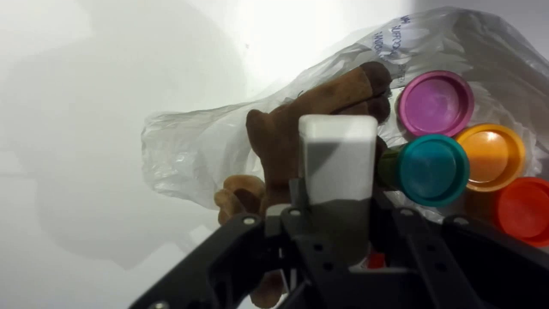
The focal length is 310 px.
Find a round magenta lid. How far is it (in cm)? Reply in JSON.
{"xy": [437, 100], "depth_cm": 23.4}
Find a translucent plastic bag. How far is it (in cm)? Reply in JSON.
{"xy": [460, 41], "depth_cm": 23.9}
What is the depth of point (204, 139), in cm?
29.1
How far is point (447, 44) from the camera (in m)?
0.244
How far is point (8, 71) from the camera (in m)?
0.351
